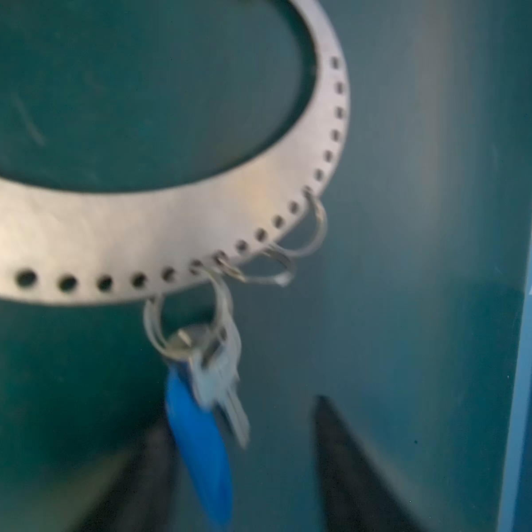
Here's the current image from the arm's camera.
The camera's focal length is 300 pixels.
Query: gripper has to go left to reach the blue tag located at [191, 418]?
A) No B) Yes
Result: B
